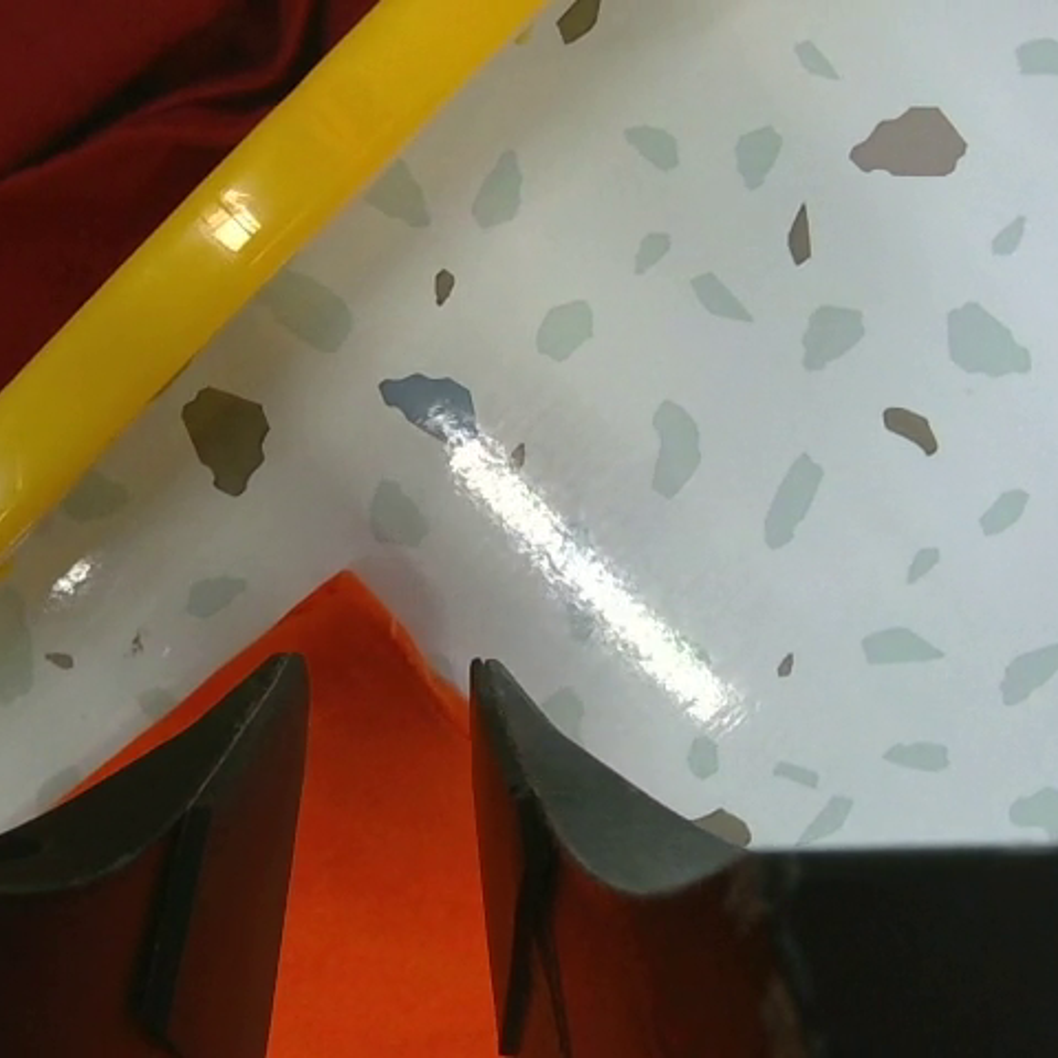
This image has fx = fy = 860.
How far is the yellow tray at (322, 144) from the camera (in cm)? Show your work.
True span ≈ 1.2 cm
Opposite edges: (49, 342), (129, 421)
Span in the image = √((129 − 49)² + (421 − 342)²) = 112 px
Depth = focal length × true span ÷ span in the image = 860 × 1.2 ÷ 112 = 9.2 cm
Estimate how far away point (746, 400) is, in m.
0.167
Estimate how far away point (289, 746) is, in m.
0.124
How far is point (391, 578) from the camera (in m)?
0.167
